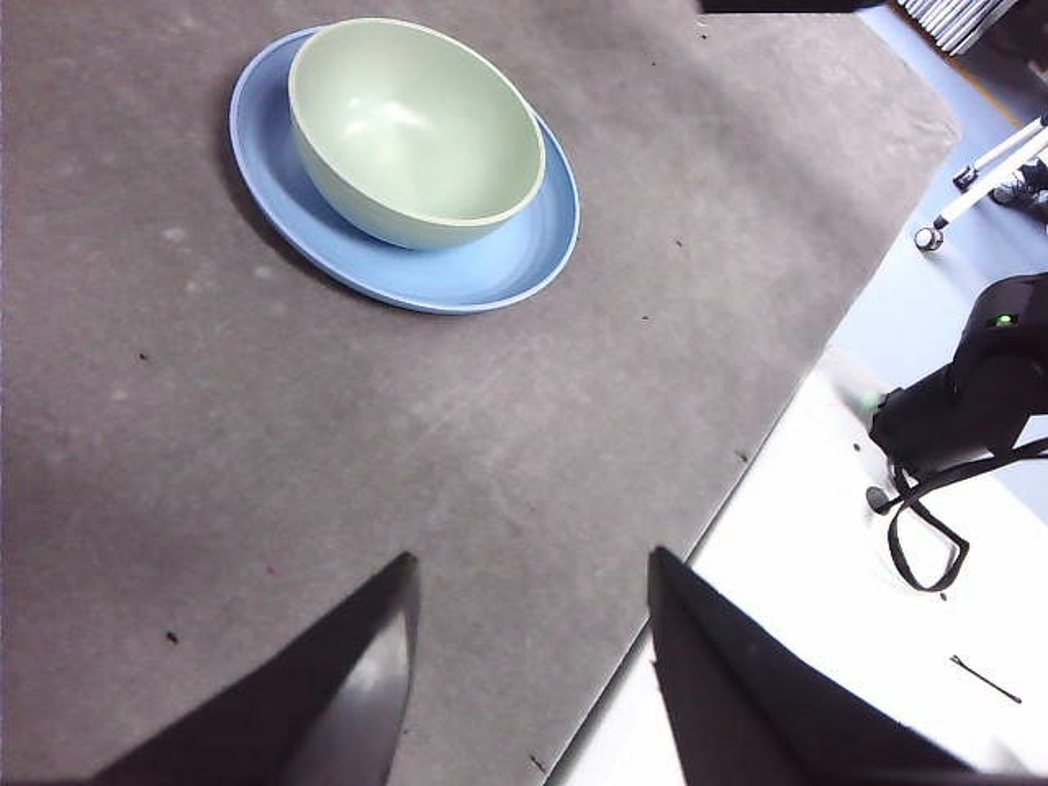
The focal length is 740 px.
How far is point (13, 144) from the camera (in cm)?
34.6
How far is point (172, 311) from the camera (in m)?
0.34
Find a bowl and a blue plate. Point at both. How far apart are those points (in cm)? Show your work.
Bowl: pixel (420, 143), depth ~ 45.9 cm
Blue plate: pixel (500, 269), depth ~ 43.9 cm
Gap across the image ~ 9.5 cm
Depth gap = 45.9 - 43.9 = 2.0 cm
Distance = sqrt(gap across the image**2 + depth gap**2) = sqrt(9.5**2 + 2.0**2) = 9.7 cm
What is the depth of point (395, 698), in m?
0.11
